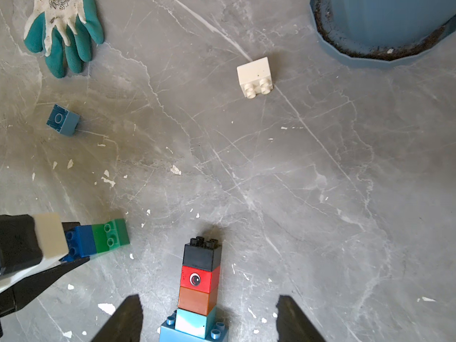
- To approach the loose light blue brick at (62, 120) from the side away from the white brick at (257, 76), do I come in from the left or right, in the camera view?
- left
- If a sheet were pulled sideways across the picture so it covered the white brick at (257, 76) before the loose light blue brick at (62, 120), which side would it come from, left or right?
- right
